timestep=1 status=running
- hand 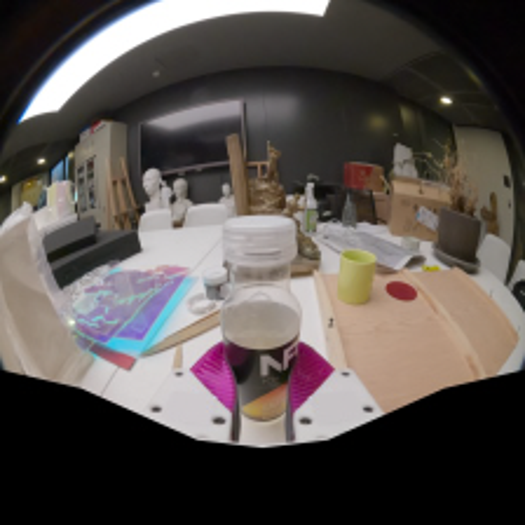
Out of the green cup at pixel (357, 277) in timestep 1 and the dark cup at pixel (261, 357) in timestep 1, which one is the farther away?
The green cup.
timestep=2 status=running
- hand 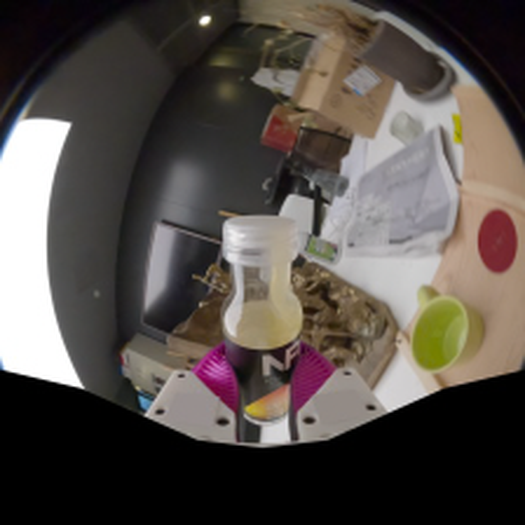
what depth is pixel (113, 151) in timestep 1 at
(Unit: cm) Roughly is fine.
Roughly 192 centimetres.
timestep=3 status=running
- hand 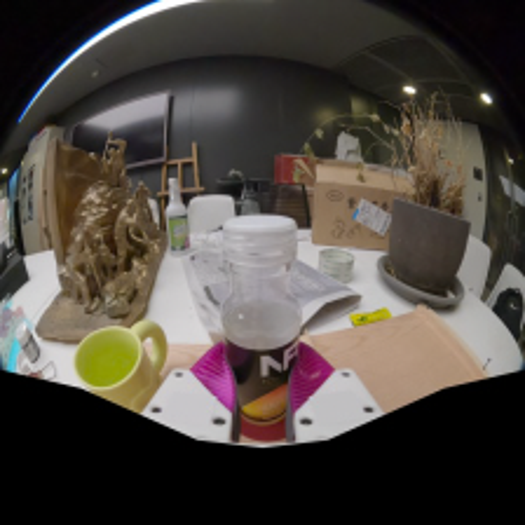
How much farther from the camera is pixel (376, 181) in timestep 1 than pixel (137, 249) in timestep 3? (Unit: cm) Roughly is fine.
144 centimetres.
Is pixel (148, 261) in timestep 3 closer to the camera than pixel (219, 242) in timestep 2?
Yes.
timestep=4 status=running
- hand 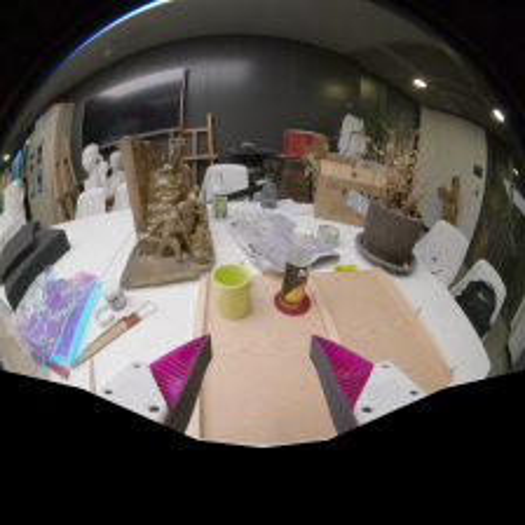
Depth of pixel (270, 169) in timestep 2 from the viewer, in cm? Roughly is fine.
Roughly 209 centimetres.
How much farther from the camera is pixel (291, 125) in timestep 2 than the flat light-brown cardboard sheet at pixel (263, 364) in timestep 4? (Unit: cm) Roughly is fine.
123 centimetres.
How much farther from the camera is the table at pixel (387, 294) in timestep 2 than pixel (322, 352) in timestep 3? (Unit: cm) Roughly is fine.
9 centimetres.
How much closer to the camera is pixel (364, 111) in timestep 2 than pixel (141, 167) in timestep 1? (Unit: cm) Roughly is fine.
175 centimetres.
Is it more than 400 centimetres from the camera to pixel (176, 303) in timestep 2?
No.
